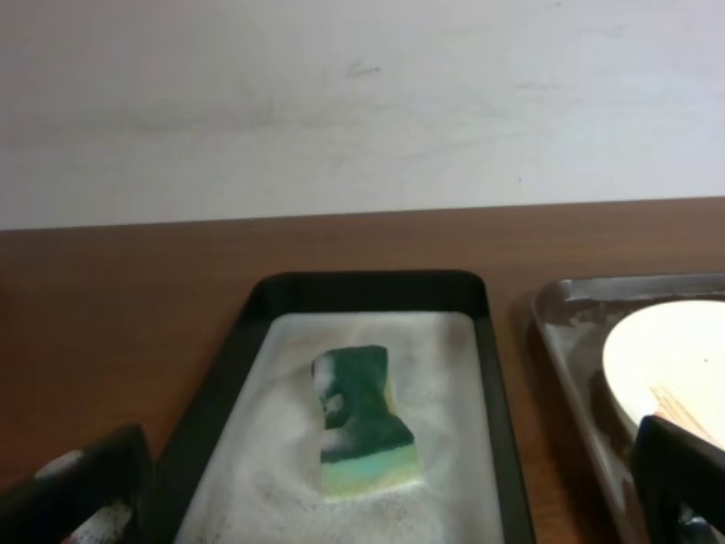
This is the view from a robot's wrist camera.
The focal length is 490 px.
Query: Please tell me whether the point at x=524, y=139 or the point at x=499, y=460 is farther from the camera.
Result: point at x=524, y=139
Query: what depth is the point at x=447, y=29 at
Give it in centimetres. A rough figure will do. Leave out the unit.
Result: 51
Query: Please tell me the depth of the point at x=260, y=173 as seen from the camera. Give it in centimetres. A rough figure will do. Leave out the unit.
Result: 61
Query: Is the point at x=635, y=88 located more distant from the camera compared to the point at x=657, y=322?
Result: Yes
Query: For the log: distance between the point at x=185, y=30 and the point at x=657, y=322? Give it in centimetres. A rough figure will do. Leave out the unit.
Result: 54
